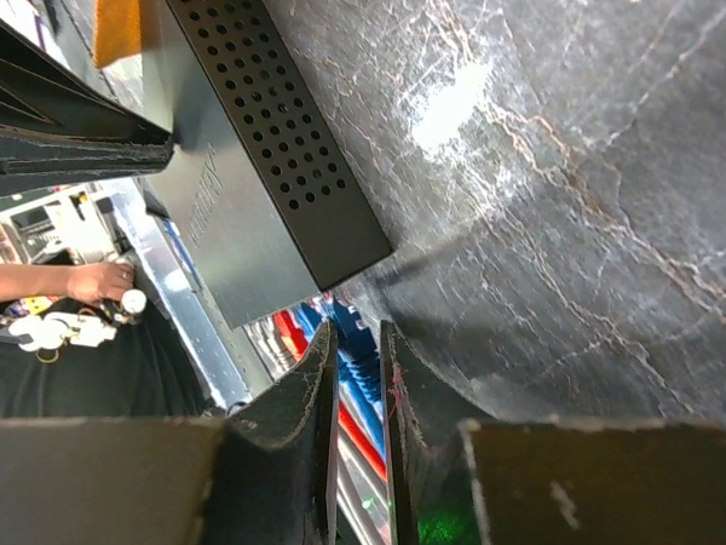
**Question:** Which is farther from the spot the photo was taken from, the point at <419, 51> or the point at <23, 50>?
**Answer:** The point at <23, 50>.

**Question:** From the camera, how far is the blue plug at <357, 377>?
**Answer:** 15.2 cm.

**Question:** Camera-wise, the point at <626, 82> or the point at <268, 219>, which is closer?
**Answer:** The point at <626, 82>.

**Question:** Please tell me whether the point at <213, 34> or the point at <408, 96> is farther from the camera.
**Answer:** The point at <213, 34>.

